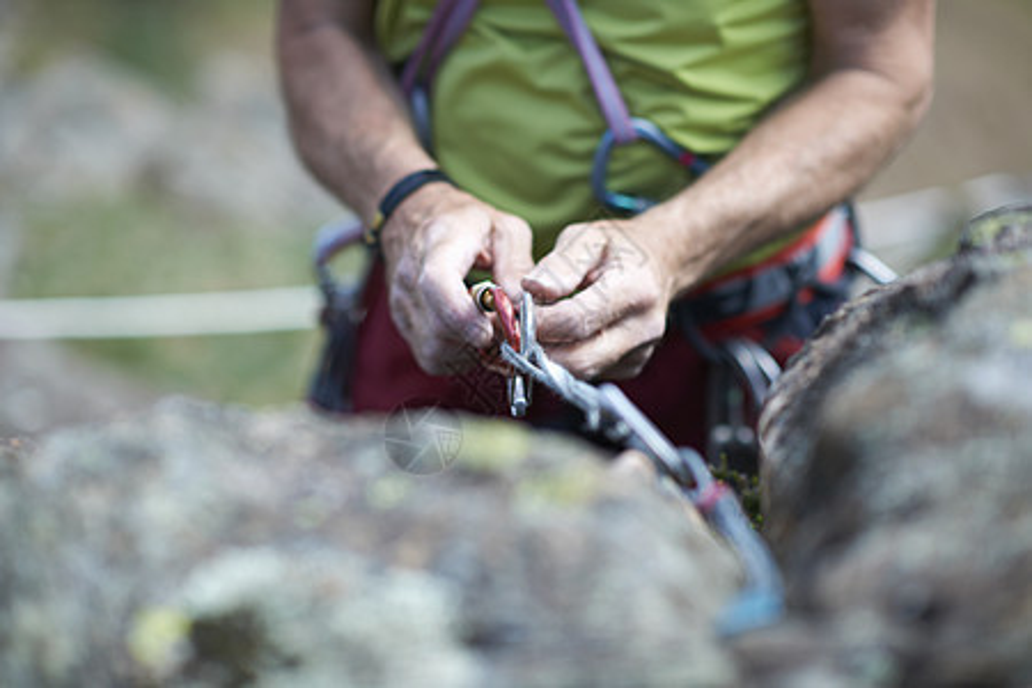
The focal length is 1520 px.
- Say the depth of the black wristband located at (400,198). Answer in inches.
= 40.1
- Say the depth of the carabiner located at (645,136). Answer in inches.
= 39.7
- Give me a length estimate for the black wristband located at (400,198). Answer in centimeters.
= 6.6
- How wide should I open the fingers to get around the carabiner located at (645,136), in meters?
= 0.058
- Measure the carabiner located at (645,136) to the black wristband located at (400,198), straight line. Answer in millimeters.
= 169
